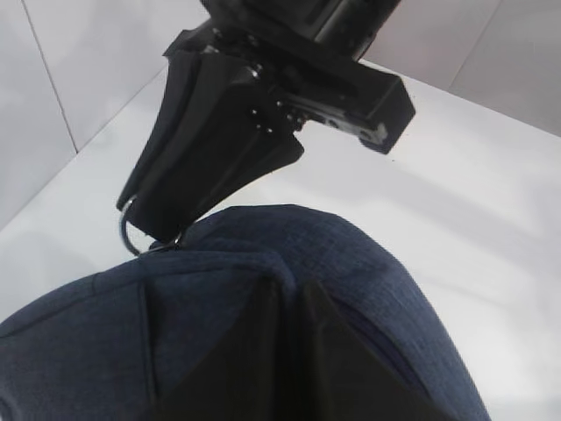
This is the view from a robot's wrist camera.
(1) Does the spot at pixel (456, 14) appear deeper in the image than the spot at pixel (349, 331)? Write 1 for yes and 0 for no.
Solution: 1
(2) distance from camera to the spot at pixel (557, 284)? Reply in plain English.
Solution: The depth is 47.1cm.
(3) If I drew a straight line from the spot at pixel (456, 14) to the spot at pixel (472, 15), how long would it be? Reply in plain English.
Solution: Straight line: 2.3cm.
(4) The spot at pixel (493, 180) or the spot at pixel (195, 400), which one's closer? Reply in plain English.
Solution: Should be the spot at pixel (195, 400).
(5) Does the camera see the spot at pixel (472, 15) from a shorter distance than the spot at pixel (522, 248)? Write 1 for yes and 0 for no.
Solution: 0
